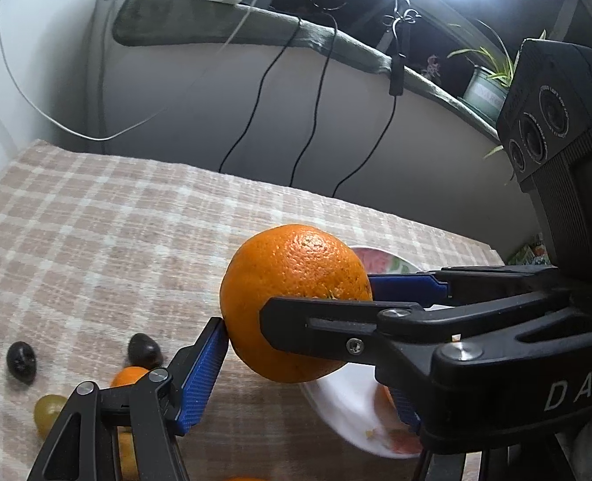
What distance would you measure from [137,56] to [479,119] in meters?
0.598

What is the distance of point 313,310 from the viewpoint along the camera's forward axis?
7.9 centimetres

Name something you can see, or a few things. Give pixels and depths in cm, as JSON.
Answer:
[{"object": "potted plant", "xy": [488, 87], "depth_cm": 39.5}, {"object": "checked cloth", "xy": [87, 231], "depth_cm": 17.9}]

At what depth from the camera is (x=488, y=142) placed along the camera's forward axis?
41.2 centimetres

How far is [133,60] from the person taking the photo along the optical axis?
0.289 meters

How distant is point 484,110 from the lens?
1.388 ft

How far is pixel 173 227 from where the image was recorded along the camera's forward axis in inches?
8.59

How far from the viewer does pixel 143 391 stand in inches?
2.49

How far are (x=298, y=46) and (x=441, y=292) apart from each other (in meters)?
0.355

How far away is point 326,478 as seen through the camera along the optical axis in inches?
4.66

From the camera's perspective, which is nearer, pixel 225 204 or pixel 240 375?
pixel 240 375

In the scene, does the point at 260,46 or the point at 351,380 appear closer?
the point at 351,380

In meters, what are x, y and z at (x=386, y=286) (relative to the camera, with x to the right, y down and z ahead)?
(0.047, 0.024, 0.133)

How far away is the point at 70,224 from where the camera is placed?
0.175m

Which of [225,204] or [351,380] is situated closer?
[351,380]

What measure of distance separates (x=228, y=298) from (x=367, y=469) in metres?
0.151

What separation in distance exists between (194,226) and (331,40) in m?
0.314

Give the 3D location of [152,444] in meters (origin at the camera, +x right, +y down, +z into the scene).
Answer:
(-0.035, 0.049, 0.044)
